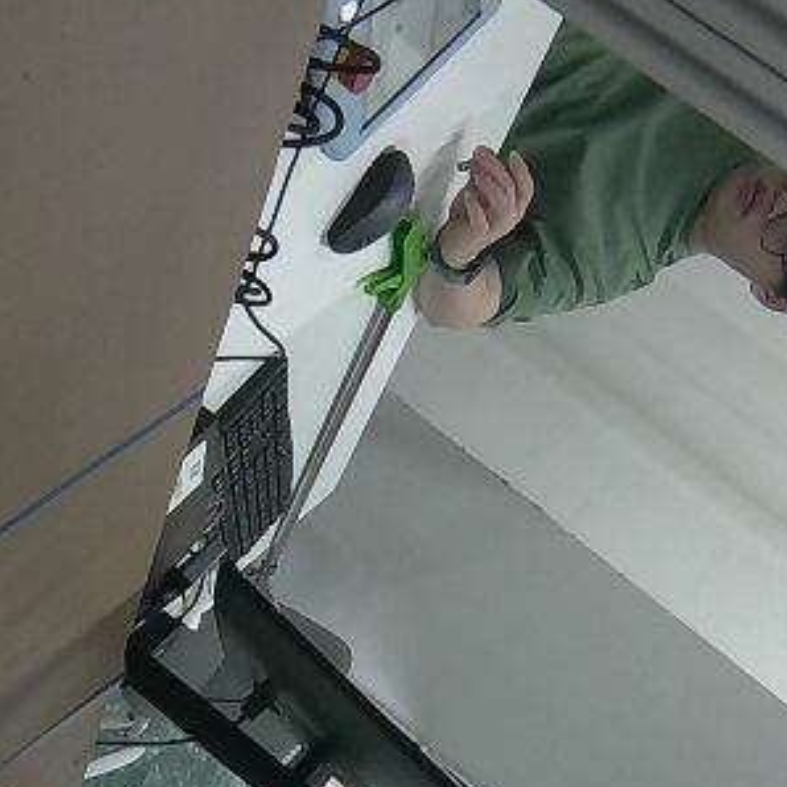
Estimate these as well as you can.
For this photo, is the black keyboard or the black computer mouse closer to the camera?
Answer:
the black computer mouse
